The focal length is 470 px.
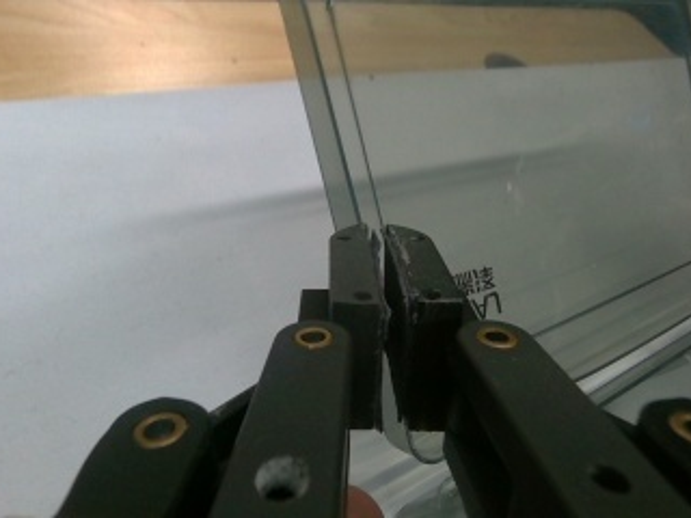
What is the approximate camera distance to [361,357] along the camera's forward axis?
0.081 m

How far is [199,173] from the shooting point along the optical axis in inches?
7.10

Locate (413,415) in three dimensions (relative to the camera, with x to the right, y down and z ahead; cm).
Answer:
(1.2, 2.8, 8.4)

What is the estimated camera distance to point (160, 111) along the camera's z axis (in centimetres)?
19.1

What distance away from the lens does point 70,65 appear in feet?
0.710

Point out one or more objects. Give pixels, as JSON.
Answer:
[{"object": "lid", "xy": [527, 184]}]

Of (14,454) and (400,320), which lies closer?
(400,320)

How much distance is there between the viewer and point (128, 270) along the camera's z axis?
15.0 centimetres

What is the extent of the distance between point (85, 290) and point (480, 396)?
4.94 inches

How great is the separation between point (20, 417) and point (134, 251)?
0.192 ft

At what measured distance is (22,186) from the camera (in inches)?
6.02

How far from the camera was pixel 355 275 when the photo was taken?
0.298 ft

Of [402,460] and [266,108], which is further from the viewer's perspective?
[266,108]

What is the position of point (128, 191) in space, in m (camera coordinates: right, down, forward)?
(-0.078, -0.024, 0.166)

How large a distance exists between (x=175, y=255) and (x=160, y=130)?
0.196 feet

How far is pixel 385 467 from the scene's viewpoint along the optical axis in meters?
0.142

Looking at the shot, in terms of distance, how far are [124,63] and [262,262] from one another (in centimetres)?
14.1

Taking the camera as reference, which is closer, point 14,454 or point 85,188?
point 14,454
